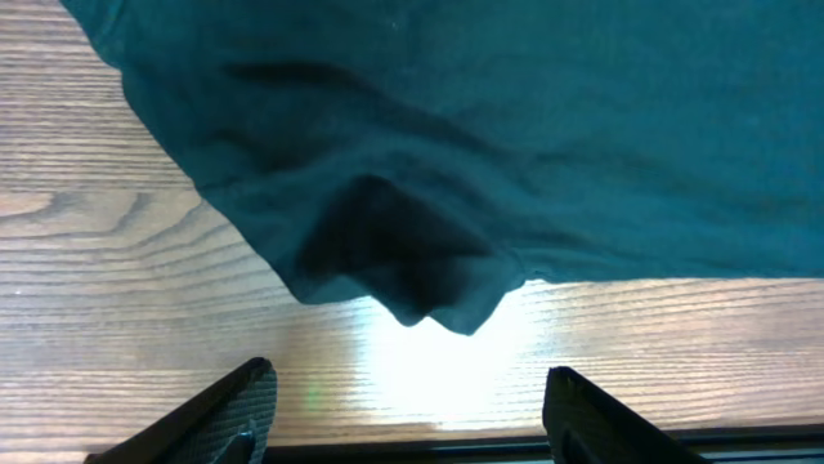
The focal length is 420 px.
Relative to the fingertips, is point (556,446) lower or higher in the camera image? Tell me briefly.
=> Point (556,446) is lower in the camera image.
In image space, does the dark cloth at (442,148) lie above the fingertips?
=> Yes.
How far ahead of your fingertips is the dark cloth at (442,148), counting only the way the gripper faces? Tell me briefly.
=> 11.7 cm from the fingertips.
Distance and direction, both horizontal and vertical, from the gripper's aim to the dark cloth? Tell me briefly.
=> About 1.4 cm to the right and 2.3 cm up.
